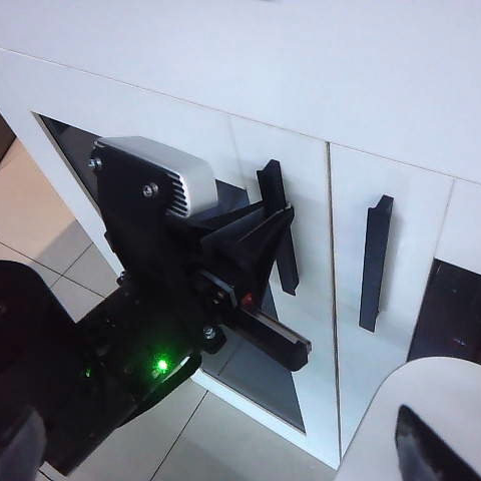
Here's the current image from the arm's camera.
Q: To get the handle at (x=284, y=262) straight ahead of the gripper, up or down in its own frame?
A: down
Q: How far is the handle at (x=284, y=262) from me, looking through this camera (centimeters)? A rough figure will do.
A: 37 centimeters
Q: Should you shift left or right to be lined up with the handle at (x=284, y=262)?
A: right
